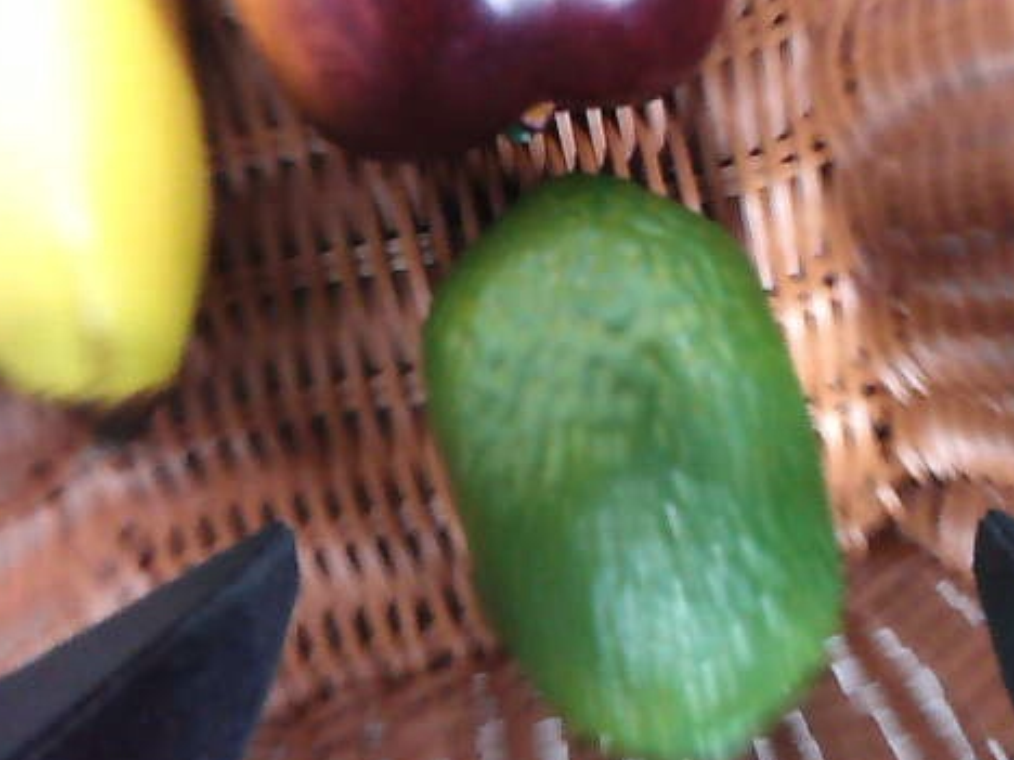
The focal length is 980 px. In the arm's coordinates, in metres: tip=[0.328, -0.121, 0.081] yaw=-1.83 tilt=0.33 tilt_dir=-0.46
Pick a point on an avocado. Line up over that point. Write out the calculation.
Avocado: pixel (620, 425)
Going straight down, the gripper lands at: (648, 545)
Error right in the picture ≈ -0.003 m
Error up in the picture ≈ 0.016 m
Picture right, in the arm's axes = (cos(yaw), sin(yaw)) = (cos(-1.83), sin(-1.83)) = (-0.256, -0.967)
Picture up, in the arm's axes = (-sin(yaw), cos(yaw)) = (0.967, -0.256)
Move = error right × picture right + error up × picture up = -0.003 × (-0.256, -0.967) + 0.016 × (0.967, -0.256) = (0.016, -0.001) m
Target = tip + move = (0.328, -0.121) + (0.016, -0.001) = (0.344, -0.122) m
Distance to move = √(0.016² + (-0.001)²) = 0.016 m
Lined up to begin with (within 0.02 m)? 0.016 < 0.02, so yes
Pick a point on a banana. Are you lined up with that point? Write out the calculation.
Banana: pixel (68, 135)
Going straight down, the gripper lands at: (648, 545)
Error right in the picture ≈ -0.072 m
Error up in the picture ≈ 0.052 m
Picture right, in the arm's axes = (cos(yaw), sin(yaw)) = (cos(-1.83), sin(-1.83)) = (-0.256, -0.967)
Picture up, in the arm's axes = (-sin(yaw), cos(yaw)) = (0.967, -0.256)
Move = error right × picture right + error up × picture up = -0.072 × (-0.256, -0.967) + 0.052 × (0.967, -0.256) = (0.069, 0.056) m
Target = tip + move = (0.328, -0.121) + (0.069, 0.056) = (0.397, -0.065) m
Distance to move = √(0.069² + 0.056²) = 0.089 m
Lined up (within 0.02 m)? 0.089 ≥ 0.02, so no
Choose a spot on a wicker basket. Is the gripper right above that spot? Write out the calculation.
Wicker basket: pixel (954, 122)
Going straight down, the gripper lands at: (648, 545)
Error right in the picture ≈ 0.047 m
Error up in the picture ≈ 0.056 m
Picture right, in the arm's axes = (cos(yaw), sin(yaw)) = (cos(-1.83), sin(-1.83)) = (-0.256, -0.967)
Picture up, in the arm's axes = (-sin(yaw), cos(yaw)) = (0.967, -0.256)
Move = error right × picture right + error up × picture up = 0.047 × (-0.256, -0.967) + 0.056 × (0.967, -0.256) = (0.042, -0.060) m
Target = tip + move = (0.328, -0.121) + (0.042, -0.060) = (0.370, -0.181) m
Distance to move = √(0.042² + (-0.060)²) = 0.073 m
Lined up (within 0.02 m)? 0.073 ≥ 0.02, so no
